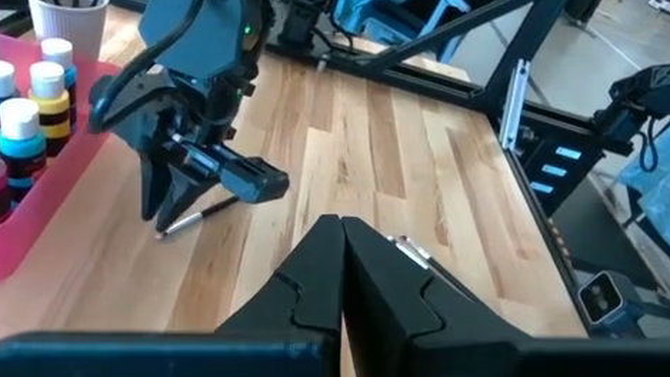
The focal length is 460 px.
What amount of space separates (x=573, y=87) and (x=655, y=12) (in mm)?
2305

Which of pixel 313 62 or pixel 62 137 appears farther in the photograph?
pixel 313 62

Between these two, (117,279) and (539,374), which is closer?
(539,374)

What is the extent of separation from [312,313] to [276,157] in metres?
0.503

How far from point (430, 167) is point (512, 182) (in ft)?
0.437

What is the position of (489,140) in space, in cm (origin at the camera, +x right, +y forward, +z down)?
(25.1, 77.8, -8.0)

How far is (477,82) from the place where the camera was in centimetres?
88.4

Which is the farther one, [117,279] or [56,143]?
[56,143]

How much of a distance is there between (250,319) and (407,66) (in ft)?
2.788

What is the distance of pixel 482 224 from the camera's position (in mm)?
589

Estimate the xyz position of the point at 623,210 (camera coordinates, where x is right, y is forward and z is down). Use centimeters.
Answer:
(155.7, 263.6, 11.6)

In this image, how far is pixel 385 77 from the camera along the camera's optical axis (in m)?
0.815

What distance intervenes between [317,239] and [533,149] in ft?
2.876

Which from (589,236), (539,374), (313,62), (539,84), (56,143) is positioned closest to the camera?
(539,374)

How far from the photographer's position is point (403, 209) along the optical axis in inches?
22.21

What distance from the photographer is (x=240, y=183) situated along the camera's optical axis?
0.335 metres

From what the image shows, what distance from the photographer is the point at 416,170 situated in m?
0.637

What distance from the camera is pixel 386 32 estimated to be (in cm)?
214.2

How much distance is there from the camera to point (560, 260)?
0.584 m

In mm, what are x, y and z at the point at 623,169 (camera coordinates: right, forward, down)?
(1615, 2721, -113)

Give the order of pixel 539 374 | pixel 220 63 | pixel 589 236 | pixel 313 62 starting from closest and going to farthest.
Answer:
pixel 539 374, pixel 220 63, pixel 313 62, pixel 589 236

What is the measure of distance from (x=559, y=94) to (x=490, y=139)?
10.785ft

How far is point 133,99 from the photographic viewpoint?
0.297m
